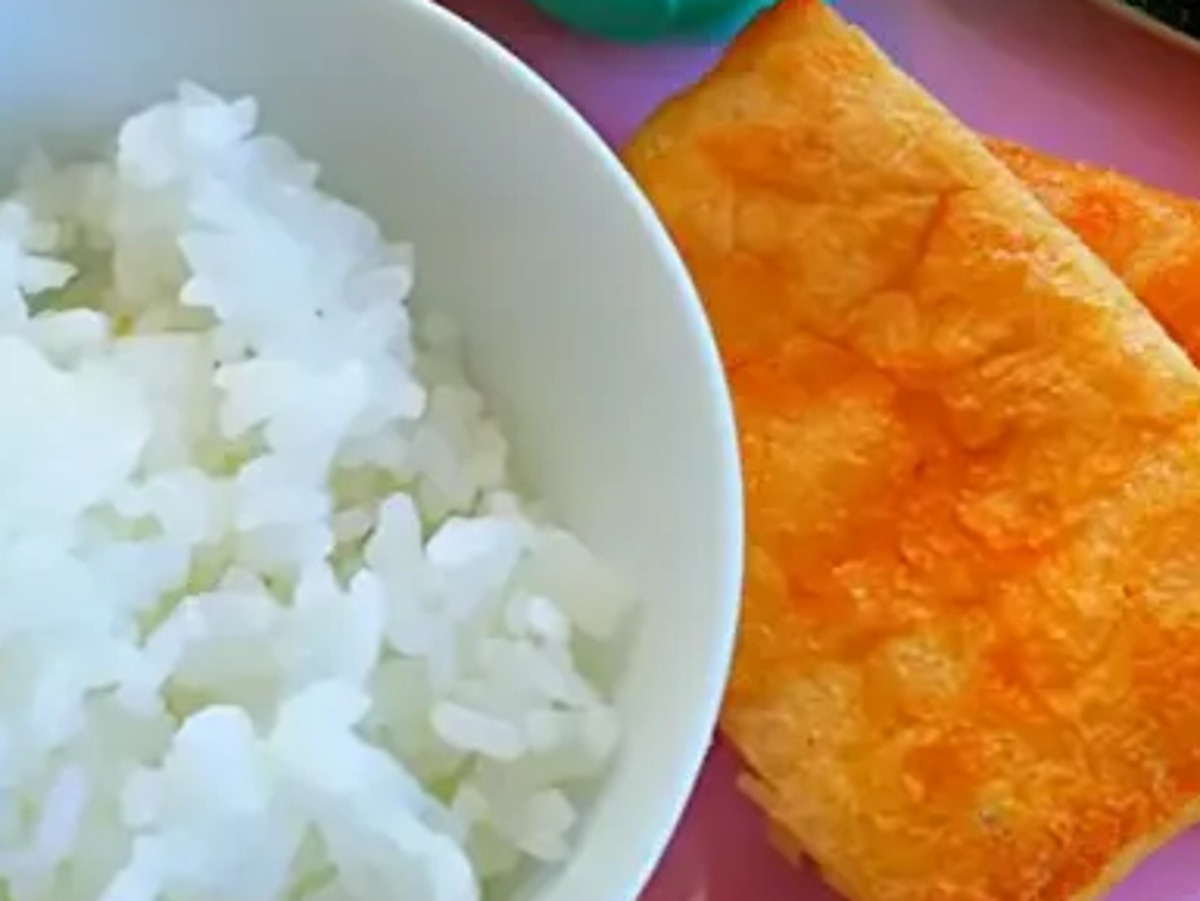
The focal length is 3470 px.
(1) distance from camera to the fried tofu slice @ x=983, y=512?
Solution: about 310 millimeters
